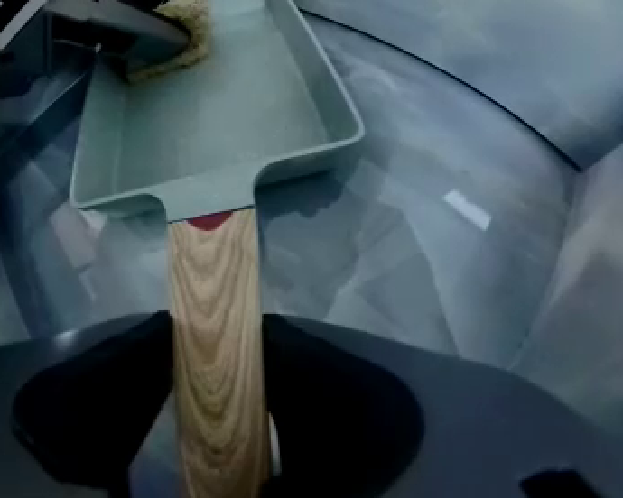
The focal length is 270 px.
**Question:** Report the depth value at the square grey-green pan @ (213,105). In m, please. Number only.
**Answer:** 0.165

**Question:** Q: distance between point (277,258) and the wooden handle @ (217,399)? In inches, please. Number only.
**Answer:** 3.0

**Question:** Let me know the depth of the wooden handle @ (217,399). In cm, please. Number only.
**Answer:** 8.7

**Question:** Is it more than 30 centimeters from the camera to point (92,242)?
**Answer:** no

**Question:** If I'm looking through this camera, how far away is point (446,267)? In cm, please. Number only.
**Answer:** 15.2

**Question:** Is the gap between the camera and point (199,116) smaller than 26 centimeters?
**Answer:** yes

